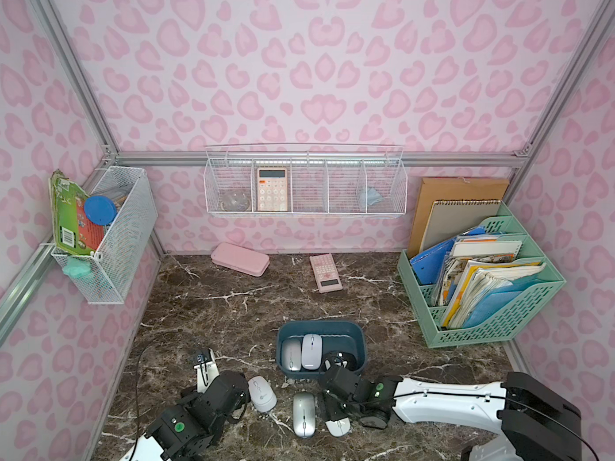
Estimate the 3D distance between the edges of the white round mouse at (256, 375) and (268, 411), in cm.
10.0
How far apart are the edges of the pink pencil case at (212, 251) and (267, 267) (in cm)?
21.6
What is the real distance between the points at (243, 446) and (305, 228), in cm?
72.4
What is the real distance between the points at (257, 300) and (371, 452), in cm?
55.5
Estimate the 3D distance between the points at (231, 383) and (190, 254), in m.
0.76
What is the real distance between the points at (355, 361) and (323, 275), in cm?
32.8
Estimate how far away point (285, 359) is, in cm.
94.8
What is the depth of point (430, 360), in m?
0.95
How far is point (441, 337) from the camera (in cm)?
93.5
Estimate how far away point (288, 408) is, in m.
0.87
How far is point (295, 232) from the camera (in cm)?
120.9
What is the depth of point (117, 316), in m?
1.01
